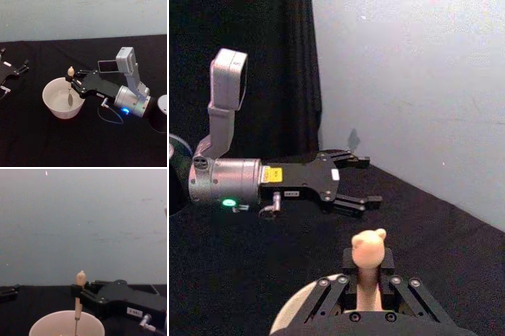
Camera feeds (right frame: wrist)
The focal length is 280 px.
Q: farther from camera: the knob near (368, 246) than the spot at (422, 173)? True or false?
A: False
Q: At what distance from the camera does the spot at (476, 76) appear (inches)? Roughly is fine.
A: It's 18 inches away.
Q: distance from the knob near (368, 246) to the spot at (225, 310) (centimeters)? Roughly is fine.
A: roughly 26 centimeters
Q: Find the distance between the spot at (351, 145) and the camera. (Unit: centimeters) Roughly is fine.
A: The depth is 85 centimeters.
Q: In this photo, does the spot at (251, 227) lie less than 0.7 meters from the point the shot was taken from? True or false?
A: True
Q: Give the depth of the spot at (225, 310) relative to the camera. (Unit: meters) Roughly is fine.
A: Around 0.32 meters.
